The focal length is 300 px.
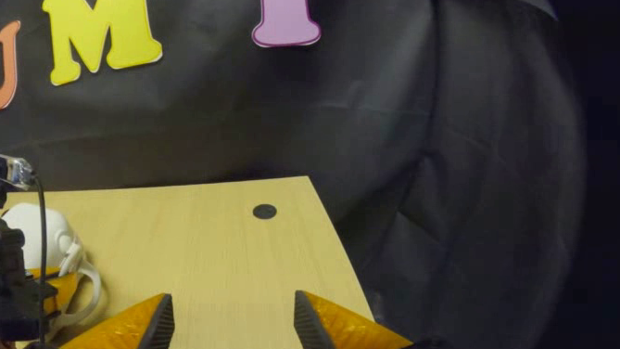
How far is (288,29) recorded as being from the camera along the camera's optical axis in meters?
0.584

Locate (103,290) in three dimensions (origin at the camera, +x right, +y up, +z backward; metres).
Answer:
(-0.347, -0.244, -0.384)

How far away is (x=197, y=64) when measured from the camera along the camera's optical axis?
0.578 metres

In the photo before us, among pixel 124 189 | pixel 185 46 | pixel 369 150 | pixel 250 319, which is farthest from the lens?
pixel 369 150

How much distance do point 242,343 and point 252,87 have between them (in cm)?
58.9

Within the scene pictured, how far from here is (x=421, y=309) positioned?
94.8 cm

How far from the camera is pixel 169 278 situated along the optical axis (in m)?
0.444

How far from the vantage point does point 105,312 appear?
1.127ft

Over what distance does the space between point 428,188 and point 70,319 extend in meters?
1.007

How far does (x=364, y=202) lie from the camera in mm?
951

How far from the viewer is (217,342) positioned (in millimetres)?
343

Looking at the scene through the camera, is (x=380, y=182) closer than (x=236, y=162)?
No

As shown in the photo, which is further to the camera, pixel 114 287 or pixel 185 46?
pixel 185 46

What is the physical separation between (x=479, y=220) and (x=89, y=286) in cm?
97.1

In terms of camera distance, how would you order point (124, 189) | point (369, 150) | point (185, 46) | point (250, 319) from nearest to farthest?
point (250, 319)
point (185, 46)
point (124, 189)
point (369, 150)

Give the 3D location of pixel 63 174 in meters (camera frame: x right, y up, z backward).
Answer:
(-0.703, -0.006, -0.627)

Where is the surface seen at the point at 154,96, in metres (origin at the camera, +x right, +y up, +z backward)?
(-0.357, 0.212, -0.594)

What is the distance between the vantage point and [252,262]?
20.16 inches

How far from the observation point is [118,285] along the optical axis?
1.322 ft

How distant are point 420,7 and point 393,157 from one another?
1.714 feet

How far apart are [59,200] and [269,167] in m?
0.622

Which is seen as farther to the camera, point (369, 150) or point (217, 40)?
point (369, 150)

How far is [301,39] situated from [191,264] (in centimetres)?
58.9
